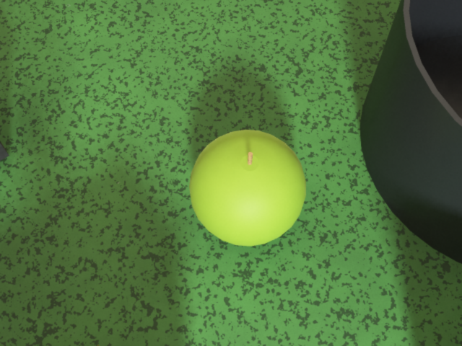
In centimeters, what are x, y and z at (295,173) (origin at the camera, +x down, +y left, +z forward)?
(0.0, -3.6, 30.6)

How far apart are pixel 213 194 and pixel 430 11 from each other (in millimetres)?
209

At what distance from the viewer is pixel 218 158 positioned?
0.993 ft

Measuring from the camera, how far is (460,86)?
395mm

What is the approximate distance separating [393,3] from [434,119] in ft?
0.671

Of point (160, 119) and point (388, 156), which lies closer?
point (388, 156)

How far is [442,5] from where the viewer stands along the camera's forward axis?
1.239ft

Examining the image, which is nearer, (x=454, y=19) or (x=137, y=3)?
(x=454, y=19)

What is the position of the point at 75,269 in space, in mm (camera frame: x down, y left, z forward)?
(60, 96, 336)

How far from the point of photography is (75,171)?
366 millimetres

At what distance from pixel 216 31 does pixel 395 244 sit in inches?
8.20

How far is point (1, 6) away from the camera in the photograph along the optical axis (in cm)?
43.1

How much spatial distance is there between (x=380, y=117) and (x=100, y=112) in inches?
7.58

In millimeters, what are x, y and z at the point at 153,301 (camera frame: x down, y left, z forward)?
(78, 47, 327)

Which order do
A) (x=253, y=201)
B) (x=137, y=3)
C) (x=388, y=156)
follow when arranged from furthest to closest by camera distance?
(x=137, y=3), (x=388, y=156), (x=253, y=201)

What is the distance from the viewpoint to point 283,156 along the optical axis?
30.5 centimetres

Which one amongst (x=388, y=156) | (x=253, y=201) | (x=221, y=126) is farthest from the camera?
(x=221, y=126)

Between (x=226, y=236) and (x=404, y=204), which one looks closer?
(x=226, y=236)

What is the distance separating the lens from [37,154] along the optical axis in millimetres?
371

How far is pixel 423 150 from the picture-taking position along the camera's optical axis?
287 millimetres

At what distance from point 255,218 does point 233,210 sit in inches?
0.50

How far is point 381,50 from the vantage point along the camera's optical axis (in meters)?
0.414

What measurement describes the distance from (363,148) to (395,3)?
0.142 metres
